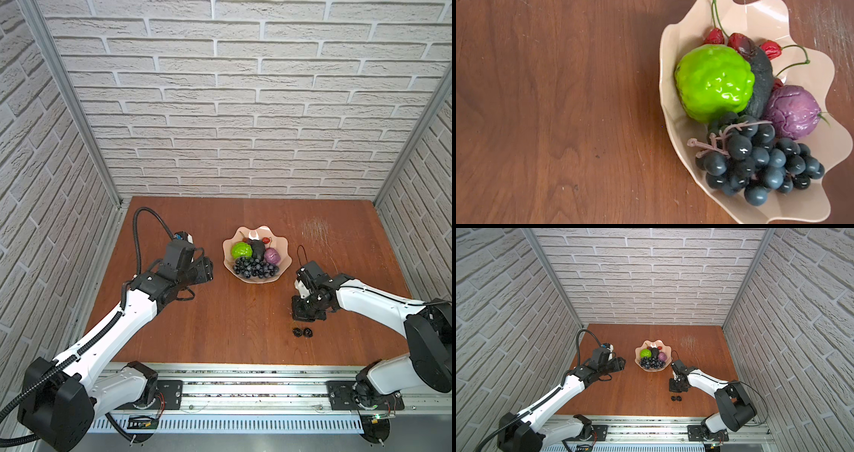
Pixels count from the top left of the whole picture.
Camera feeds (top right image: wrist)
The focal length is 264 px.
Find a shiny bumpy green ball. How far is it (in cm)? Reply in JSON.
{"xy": [714, 83], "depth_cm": 25.8}
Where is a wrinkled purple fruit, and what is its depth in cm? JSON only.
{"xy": [792, 113], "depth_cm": 29.3}
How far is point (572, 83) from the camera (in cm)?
27.6
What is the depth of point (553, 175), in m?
0.248
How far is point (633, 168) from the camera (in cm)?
27.8
